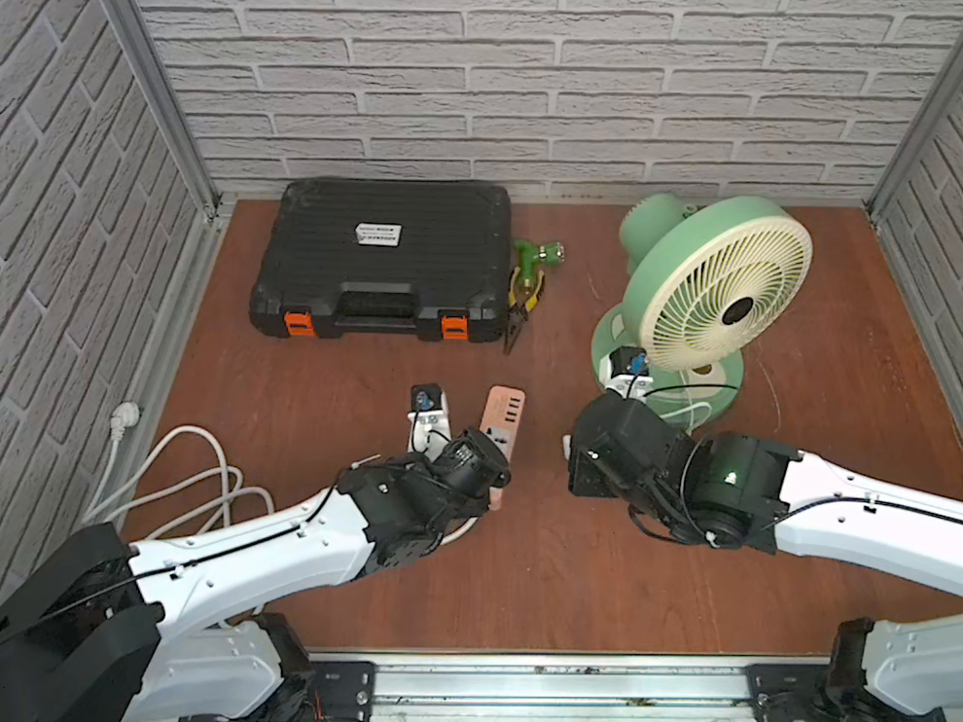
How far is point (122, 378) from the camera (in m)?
1.02
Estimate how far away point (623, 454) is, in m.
0.57
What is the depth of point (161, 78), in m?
1.05
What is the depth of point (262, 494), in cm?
89.2
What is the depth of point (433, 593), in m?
0.83
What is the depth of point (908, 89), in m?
1.09
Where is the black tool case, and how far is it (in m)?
(336, 258), 1.053 m
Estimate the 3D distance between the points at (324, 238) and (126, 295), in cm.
28.9
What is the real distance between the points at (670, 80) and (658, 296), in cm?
45.7
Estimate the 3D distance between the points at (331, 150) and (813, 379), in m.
0.84
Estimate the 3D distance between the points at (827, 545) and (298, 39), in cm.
92.2
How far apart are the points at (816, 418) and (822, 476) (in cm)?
50.0
